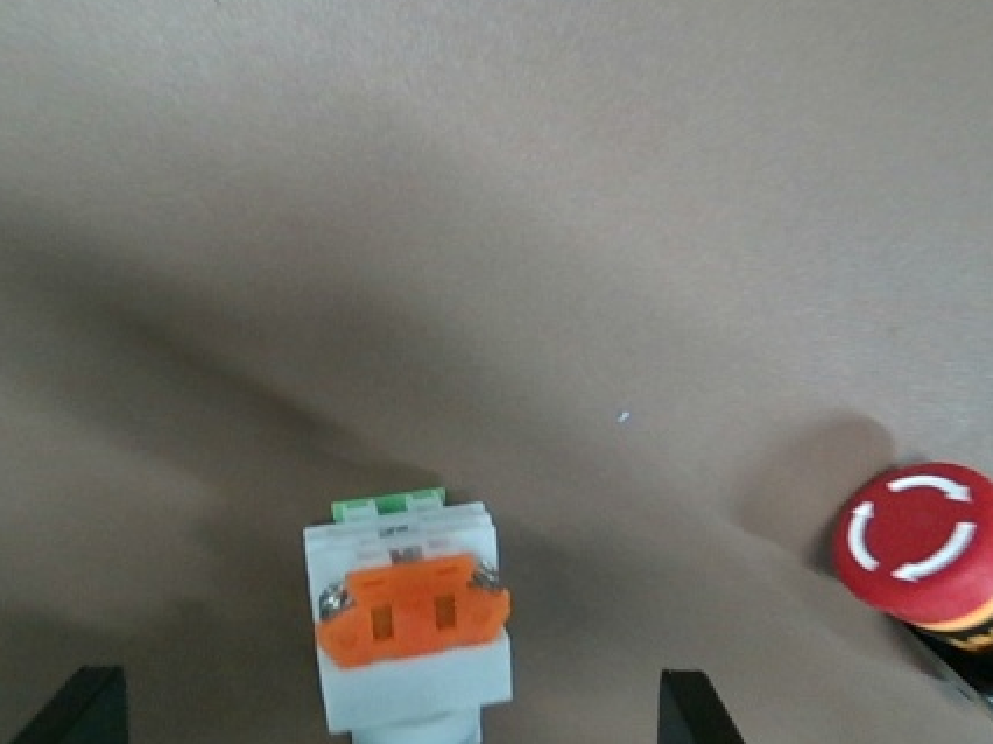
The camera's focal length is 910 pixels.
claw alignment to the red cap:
right: 0.111 meters and up: 0.019 meters
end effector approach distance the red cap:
0.030 meters
